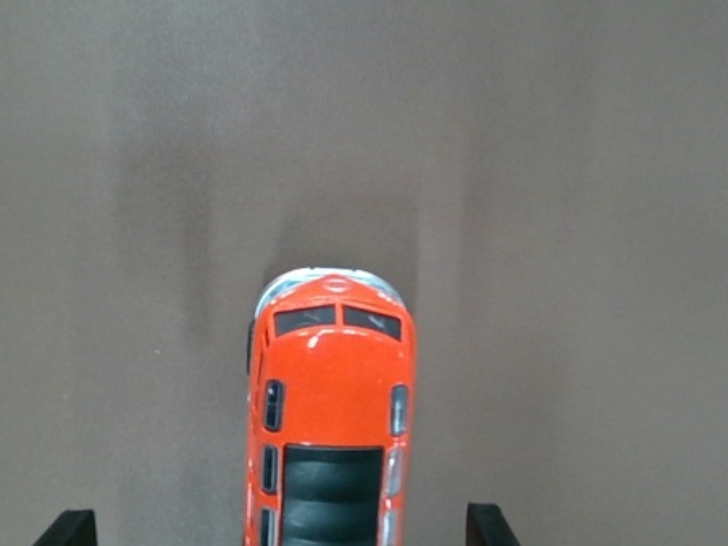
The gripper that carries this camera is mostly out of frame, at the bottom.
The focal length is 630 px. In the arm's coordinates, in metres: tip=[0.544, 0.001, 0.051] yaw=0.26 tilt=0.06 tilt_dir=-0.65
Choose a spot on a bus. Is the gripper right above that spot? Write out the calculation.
Bus: pixel (328, 487)
Going straight down, the gripper lands at: (285, 508)
Offset right in the image ≈ 0.012 m
Offset up in the image ≈ 0.006 m
Image right, in the arm's axes = (cos(yaw), sin(yaw)) = (cos(0.26), sin(0.26)) = (0.966, 0.257)
Image up, in the arm's axes = (-sin(yaw), cos(yaw)) = (-0.257, 0.966)
Move = offset right × image right + offset up × image up = 0.012 × (0.966, 0.257) + 0.006 × (-0.257, 0.966) = (0.010, 0.009) m
Target = tip + move = (0.544, 0.001) + (0.010, 0.009) = (0.554, 0.010) m
Length of the move = √(0.010² + 0.009²) = 0.013 m
Lined up (within 0.02 m)? 0.013 < 0.02, so yes
